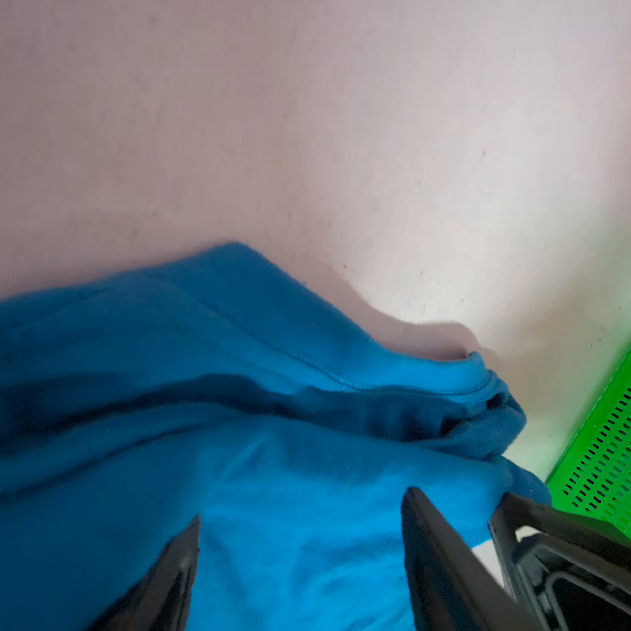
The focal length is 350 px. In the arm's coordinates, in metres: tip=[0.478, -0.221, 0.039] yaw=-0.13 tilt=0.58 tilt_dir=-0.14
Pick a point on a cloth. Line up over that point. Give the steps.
Cloth: pixel (134, 401)
Spot straight below the gripper: (281, 490)
Error right in the picture ≈ -0.030 m
Error up in the picture ≈ 0.037 m
Picture right, in the arm's axes = (cos(yaw), sin(yaw)) = (cos(-0.13), sin(-0.13)) = (0.992, -0.130)
Picture up, in the arm's axes = (-sin(yaw), cos(yaw)) = (0.130, 0.992)
Move = error right * picture right + error up * picture up = -0.030 * (0.992, -0.130) + 0.037 * (0.130, 0.992) = (-0.025, 0.041) m
Target = tip + move = (0.478, -0.221) + (-0.025, 0.041) = (0.453, -0.180) m
Length of the move = sqrt((-0.025)^2 + 0.041^2) = 0.048 m
Lined up to begin with (within 0.02 m)? 0.048 >= 0.02, so no
